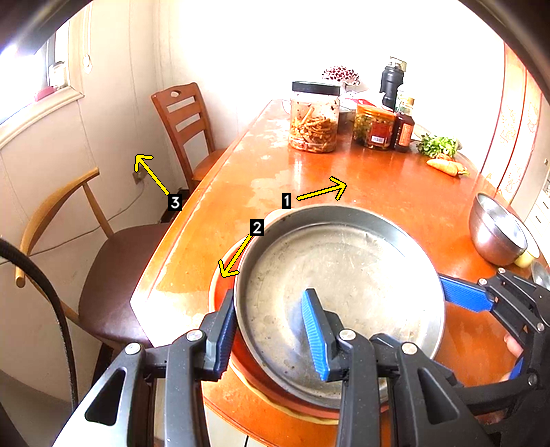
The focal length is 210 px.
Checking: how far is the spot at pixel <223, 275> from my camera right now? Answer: around 13.7 cm
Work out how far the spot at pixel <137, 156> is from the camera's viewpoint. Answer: around 90.4 cm
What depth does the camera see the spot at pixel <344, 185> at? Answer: around 29.3 cm
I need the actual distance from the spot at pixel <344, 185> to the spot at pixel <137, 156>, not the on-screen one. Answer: around 110.0 cm
